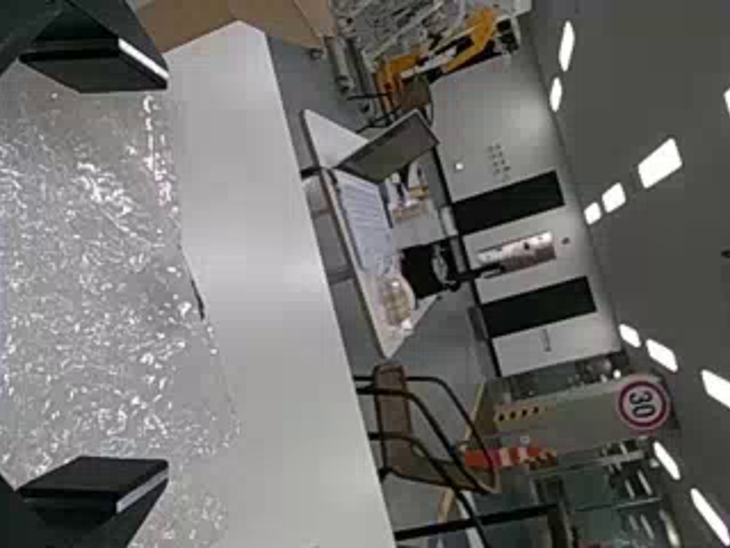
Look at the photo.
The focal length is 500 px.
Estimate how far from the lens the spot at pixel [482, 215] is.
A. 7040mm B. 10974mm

A. 7040mm

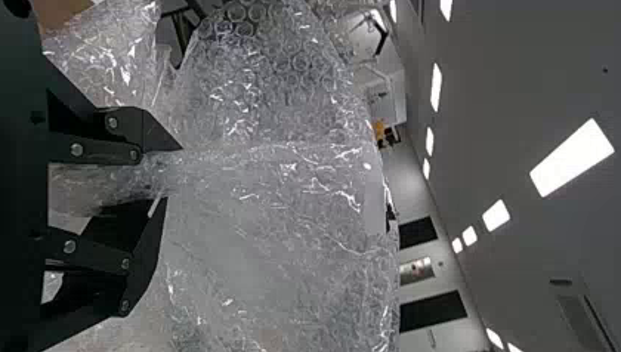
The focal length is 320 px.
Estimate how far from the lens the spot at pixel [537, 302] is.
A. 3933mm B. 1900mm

A. 3933mm

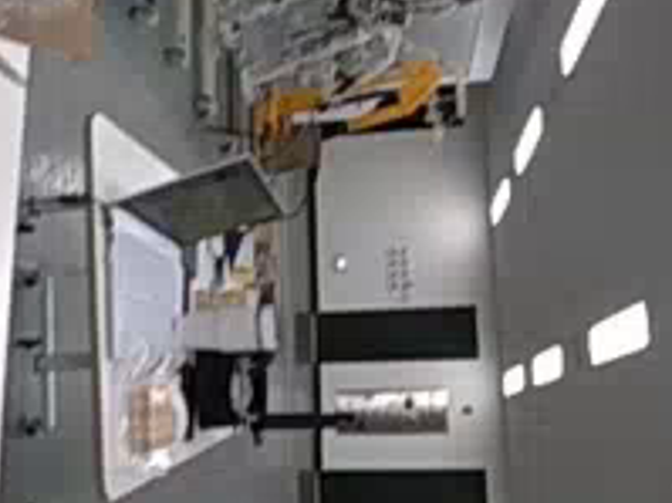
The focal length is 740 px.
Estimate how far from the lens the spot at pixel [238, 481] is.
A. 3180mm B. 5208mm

B. 5208mm

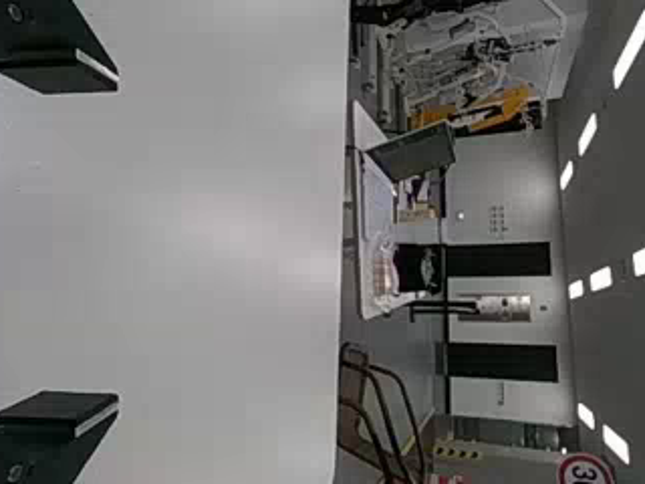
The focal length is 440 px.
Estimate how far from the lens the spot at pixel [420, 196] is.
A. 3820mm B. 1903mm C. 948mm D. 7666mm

B. 1903mm

